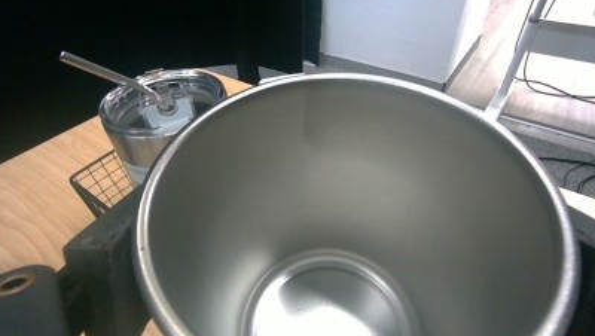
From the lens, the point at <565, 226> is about 6 cm away.
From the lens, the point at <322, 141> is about 10 cm away.
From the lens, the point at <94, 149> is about 47 cm away.
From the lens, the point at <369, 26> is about 175 cm away.
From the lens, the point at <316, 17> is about 182 cm away.
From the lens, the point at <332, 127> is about 10 cm away.
